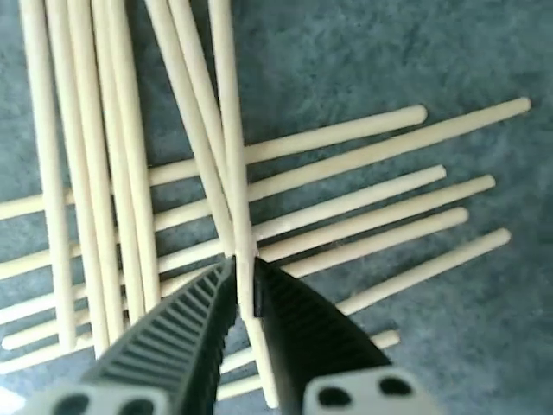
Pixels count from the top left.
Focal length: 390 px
What is the direct line distance between the spot at pixel (93,156) and the spot at pixel (117,176) (cm)? 0.9
What is the direct line distance between the spot at pixel (435,75) and the spot at pixel (308,142) (cm)? 4.4
What is the direct line distance between the spot at pixel (511,175) and the spot at pixel (296,290) (cm)? 8.6
For this image, determine the depth of the spot at pixel (512,104). Report lengths in cm. 12.4
the depth at the spot at pixel (296,290) (cm)? 11.1
depth of the spot at pixel (308,142)
Report lengths in cm. 12.4
What is the distance between the camera and the spot at pixel (511,175) (cm)? 13.5
